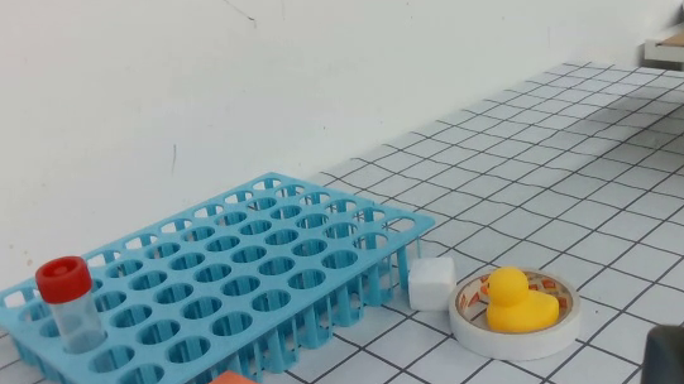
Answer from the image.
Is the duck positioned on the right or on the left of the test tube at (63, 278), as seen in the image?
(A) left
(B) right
(B) right

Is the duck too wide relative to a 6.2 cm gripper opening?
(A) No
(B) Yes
(A) No

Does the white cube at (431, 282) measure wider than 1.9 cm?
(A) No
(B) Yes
(B) Yes

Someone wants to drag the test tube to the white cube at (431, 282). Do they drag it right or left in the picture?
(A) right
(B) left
(A) right

